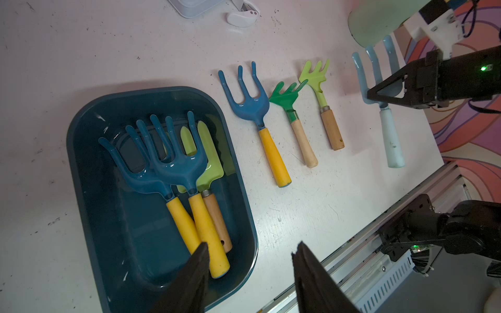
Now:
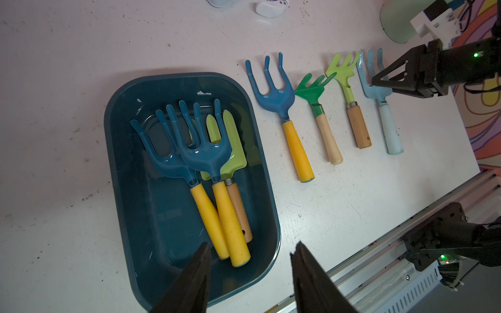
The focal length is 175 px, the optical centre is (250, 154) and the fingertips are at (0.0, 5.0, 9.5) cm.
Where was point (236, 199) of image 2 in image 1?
[213, 209]
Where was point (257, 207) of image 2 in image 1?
[235, 215]
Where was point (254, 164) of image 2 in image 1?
[230, 173]
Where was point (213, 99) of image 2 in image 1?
[186, 111]
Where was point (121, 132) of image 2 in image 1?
[88, 151]
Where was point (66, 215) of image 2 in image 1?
[30, 242]
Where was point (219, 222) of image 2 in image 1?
[197, 235]
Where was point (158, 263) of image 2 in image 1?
[134, 283]
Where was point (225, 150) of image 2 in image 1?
[201, 161]
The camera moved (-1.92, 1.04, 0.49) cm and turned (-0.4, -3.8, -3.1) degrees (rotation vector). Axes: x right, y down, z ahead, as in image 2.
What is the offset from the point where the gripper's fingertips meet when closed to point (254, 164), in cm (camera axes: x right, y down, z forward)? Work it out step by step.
In image 1: (230, 173)
Lens distortion: small
With the camera's turn undone = (230, 173) rotated by (0.4, 3.8, 3.1) degrees = (241, 171)
Shift in x = 241 - 254 = -13 px
Pixels from centre = 241 - 250 = -9 px
Depth = (focal length * move right - pixels from centre * move ahead) / shift = (175 * (-1.92) - (-9) * 0.49) / (-13) = (-336 - (-4.41)) / (-13) = -331.59 / (-13) = 25.5 cm
Right of the camera = (x - centre x) * depth / focal length = (254 - 250) * 25.5 / 175 = 0.6 cm
Down from the camera = (y - centre y) * depth / focal length = (164 - 154) * 25.5 / 175 = 1.5 cm
Offset = (right, down, depth) - fingertips = (0.6, 1.5, 25.5) - (0.0, 5.0, 9.5) = (0.6, -3.5, 16.0) cm
Between the fingers? no
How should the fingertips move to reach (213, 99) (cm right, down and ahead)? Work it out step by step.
In image 1: (186, 111)
Lens distortion: small
With the camera's turn undone = (186, 111) rotated by (0.4, 3.8, 3.1) degrees = (201, 108)
Shift in x = 201 - 213 = -12 px
Pixels from centre = 201 - 250 = -49 px
Depth = (focal length * move right - pixels from centre * move ahead) / shift = (175 * (-1.92) - (-49) * 0.49) / (-12) = (-336 - (-24.01)) / (-12) = -311.99 / (-12) = 26.0 cm
Right of the camera ≈ -5.6 cm
Down from the camera ≈ -7.6 cm
Offset = (right, down, depth) - fingertips = (-5.6, -7.6, 26.0) - (0.0, 5.0, 9.5) = (-5.6, -12.6, 16.5) cm
Between the fingers? no
